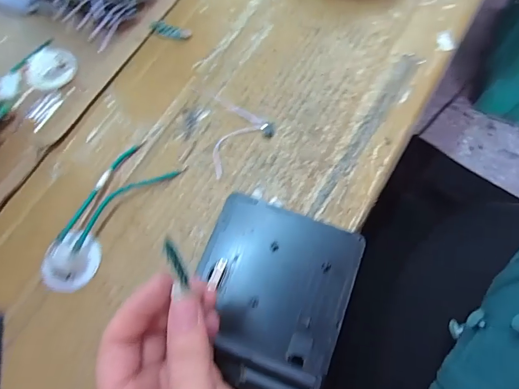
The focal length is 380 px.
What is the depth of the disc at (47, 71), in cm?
33.9
